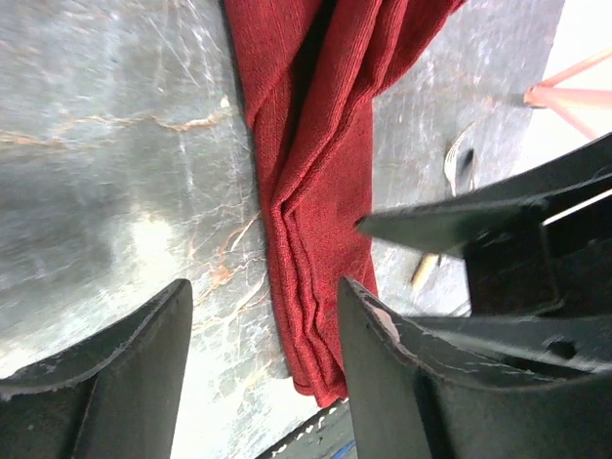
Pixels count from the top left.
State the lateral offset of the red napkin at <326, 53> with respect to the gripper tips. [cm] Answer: 2.4 centimetres right.
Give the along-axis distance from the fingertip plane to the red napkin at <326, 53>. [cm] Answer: 6.9 centimetres.
